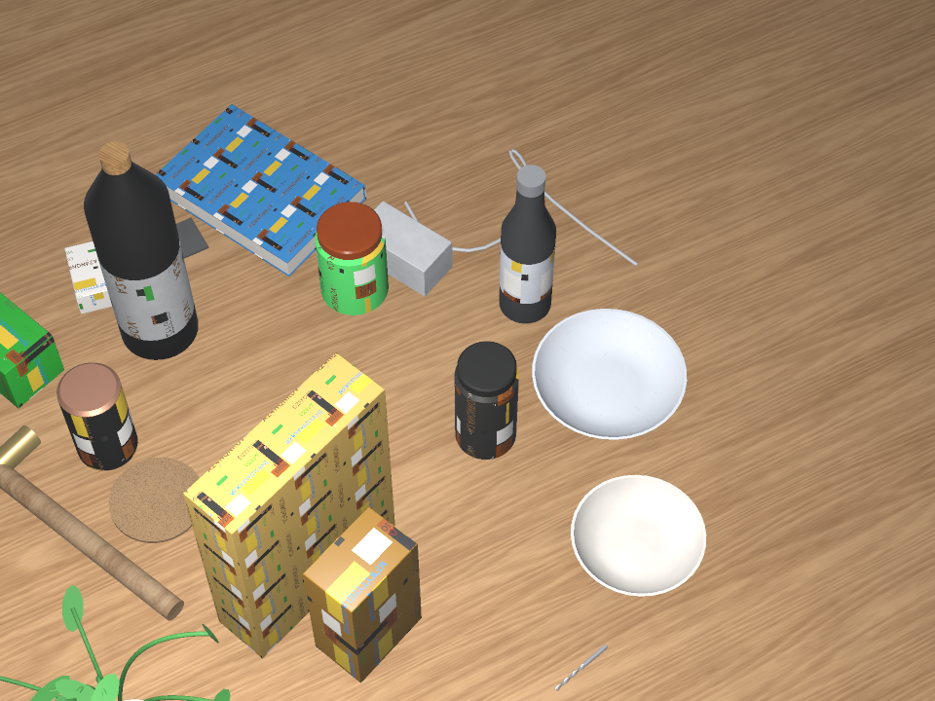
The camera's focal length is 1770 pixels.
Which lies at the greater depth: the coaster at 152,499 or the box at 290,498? The coaster is deeper.
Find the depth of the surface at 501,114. The camera is 7.2 ft from the surface at 501,114.
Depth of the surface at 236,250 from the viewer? The camera is 6.8 ft from the surface at 236,250.
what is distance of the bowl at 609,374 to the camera Estimated at 6.5 ft.
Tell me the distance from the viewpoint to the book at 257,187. The camera is 6.8 ft from the book at 257,187.
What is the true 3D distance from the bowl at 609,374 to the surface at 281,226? They're about 1.4 ft apart.
